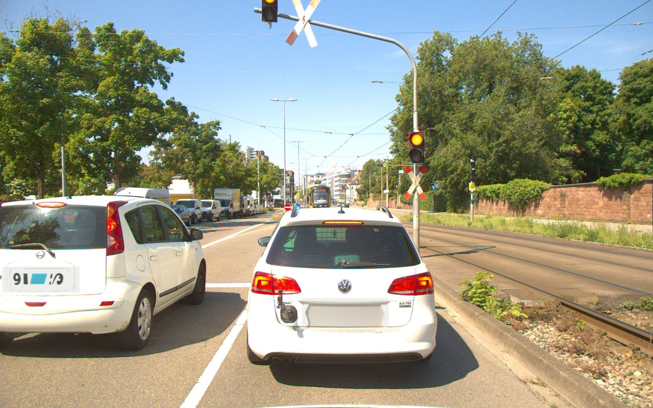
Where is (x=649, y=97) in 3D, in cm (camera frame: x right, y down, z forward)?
(4597, -1429, 7949)

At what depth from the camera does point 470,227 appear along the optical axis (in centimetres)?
2831

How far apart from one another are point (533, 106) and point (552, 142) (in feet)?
15.6

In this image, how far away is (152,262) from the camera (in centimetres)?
591

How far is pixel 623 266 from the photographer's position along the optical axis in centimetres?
1119

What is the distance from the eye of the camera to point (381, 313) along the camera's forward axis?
459 centimetres

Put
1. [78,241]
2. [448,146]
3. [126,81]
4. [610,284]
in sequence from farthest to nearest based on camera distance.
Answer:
[448,146]
[126,81]
[610,284]
[78,241]

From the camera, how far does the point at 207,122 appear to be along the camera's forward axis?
2211 inches

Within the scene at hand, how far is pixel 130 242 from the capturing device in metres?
5.54

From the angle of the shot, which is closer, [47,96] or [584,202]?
[47,96]

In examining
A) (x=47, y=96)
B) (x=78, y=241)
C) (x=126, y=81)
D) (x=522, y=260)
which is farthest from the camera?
(x=126, y=81)

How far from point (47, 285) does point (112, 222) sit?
2.67 feet

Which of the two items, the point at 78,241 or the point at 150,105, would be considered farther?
the point at 150,105

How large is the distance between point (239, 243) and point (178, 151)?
27.7m

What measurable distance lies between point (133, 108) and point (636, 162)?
72.5 m

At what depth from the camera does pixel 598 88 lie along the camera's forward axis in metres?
78.9

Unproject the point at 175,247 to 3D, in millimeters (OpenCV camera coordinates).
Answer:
(-1938, 558, 6814)

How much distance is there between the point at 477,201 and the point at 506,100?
10.2m

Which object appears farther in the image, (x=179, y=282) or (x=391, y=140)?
(x=391, y=140)

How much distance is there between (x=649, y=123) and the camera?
76592mm

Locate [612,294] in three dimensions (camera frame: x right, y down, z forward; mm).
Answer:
(4110, 1311, 8039)

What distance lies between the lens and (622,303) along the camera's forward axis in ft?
25.9

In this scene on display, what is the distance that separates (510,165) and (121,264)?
49.9 meters
